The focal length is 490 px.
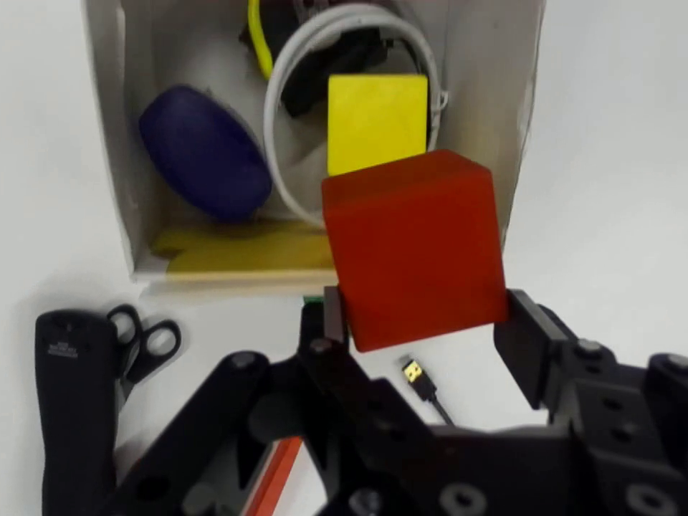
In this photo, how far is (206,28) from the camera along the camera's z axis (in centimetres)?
27.5

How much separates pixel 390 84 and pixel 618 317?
10.44 inches

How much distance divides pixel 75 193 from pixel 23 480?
0.219 metres

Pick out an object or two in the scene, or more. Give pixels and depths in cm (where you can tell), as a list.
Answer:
- open white box [110, 142]: 20.3 cm
- white ring [271, 135]
- yellow cube [376, 118]: 25.5 cm
- red cube [415, 250]: 15.2 cm

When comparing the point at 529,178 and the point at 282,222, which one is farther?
the point at 529,178

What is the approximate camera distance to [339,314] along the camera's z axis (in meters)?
0.142

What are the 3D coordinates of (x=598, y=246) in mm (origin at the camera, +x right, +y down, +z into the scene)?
(184, -9, 363)

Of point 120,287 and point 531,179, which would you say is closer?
point 120,287

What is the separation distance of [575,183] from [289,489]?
313mm

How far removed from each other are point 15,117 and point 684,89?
1.385ft

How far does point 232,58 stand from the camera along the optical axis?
282 mm

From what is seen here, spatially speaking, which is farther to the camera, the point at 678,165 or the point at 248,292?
the point at 678,165

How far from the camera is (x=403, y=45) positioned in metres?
0.282

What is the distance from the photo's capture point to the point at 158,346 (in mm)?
332

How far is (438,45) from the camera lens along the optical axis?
0.296 m

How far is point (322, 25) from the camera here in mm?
244

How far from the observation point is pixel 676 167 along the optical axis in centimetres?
35.3

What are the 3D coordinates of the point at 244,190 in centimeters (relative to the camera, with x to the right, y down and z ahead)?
(-5.0, -3.4, 24.4)
